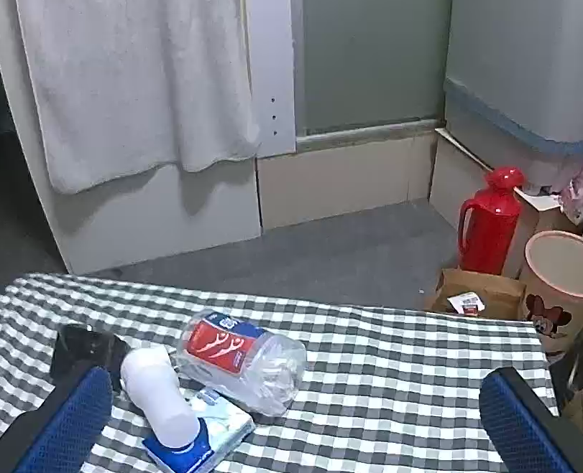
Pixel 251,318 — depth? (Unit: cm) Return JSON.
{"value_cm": 40.7}
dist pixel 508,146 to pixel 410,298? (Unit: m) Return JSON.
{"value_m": 0.476}
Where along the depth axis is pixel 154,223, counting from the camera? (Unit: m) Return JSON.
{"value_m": 1.231}
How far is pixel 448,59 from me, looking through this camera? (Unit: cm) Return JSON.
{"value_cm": 116.2}
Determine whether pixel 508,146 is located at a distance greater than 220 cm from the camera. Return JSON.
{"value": false}
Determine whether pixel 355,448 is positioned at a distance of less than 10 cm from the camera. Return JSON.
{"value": false}
